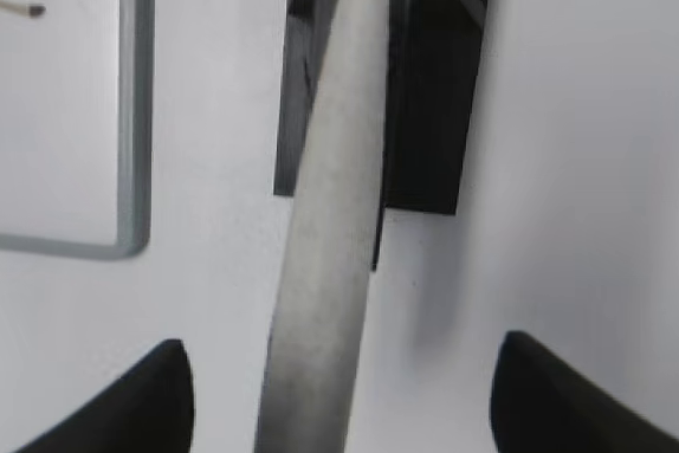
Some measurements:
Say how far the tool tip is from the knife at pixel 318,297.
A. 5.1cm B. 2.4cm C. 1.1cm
B. 2.4cm
